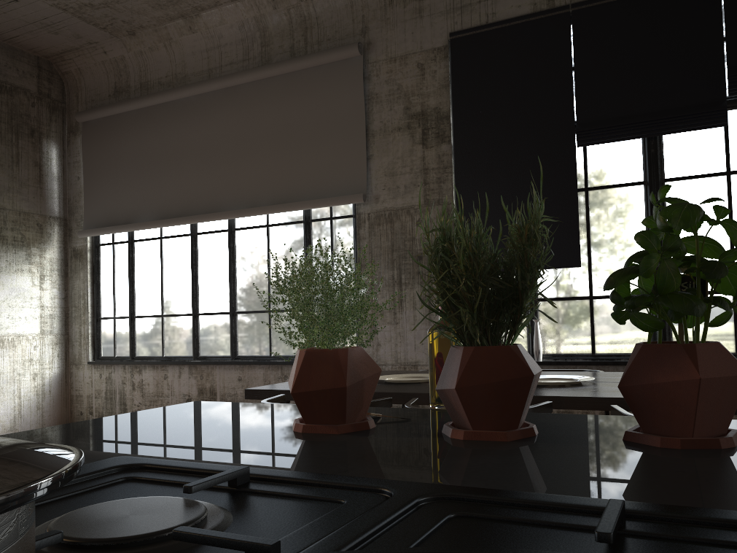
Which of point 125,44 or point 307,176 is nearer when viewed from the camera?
point 307,176

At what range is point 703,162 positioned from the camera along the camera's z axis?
5.77m

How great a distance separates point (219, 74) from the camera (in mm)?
8184

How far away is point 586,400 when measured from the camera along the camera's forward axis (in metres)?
3.32

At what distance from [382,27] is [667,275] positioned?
22.9 ft

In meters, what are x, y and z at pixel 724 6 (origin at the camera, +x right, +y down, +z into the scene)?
(3.10, -2.34, 5.69)

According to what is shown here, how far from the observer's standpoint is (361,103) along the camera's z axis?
7.20 metres

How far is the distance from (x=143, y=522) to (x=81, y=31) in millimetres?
9305

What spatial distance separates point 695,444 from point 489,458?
236 mm

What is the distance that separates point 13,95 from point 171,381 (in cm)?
436

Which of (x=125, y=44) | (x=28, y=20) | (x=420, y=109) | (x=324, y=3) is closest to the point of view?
(x=420, y=109)

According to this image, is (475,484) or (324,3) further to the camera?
(324,3)

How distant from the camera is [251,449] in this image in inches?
31.5

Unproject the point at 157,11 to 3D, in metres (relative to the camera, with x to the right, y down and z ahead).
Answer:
(-2.55, -3.20, 7.94)

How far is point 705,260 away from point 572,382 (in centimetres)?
338

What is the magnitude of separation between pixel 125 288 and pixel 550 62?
6.14 metres

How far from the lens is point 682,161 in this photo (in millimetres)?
5845

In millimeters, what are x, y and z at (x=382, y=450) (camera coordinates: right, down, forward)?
(16, 208, 765)

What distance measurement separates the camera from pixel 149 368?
8482mm

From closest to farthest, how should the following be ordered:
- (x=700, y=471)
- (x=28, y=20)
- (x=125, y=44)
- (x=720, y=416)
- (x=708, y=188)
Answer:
(x=700, y=471)
(x=720, y=416)
(x=708, y=188)
(x=28, y=20)
(x=125, y=44)

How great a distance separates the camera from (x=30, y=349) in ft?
28.4

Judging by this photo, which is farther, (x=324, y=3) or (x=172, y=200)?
(x=172, y=200)

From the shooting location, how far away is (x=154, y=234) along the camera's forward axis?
8692 millimetres
